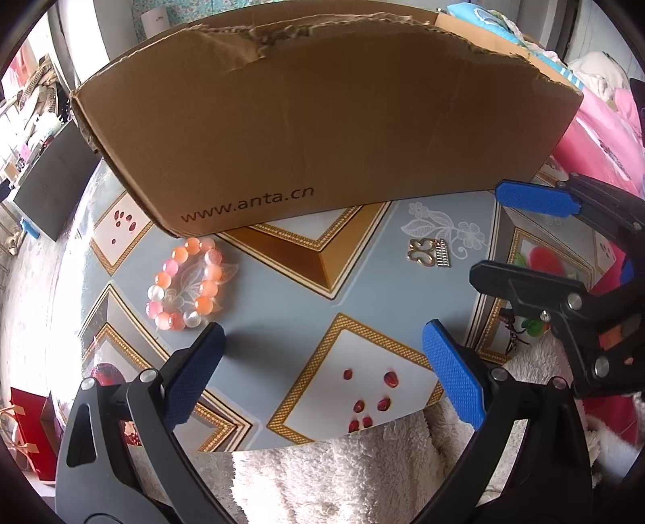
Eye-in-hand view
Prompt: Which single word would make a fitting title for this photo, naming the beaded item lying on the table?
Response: Bracelet

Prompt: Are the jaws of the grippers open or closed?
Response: Open, holding nothing

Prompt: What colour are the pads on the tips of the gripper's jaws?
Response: The pads are blue.

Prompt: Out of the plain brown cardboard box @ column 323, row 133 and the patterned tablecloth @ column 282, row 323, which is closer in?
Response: The plain brown cardboard box

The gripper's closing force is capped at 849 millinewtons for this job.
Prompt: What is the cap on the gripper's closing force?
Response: The closing force is capped at 849 millinewtons.

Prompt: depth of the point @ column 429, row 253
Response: 13.5 cm

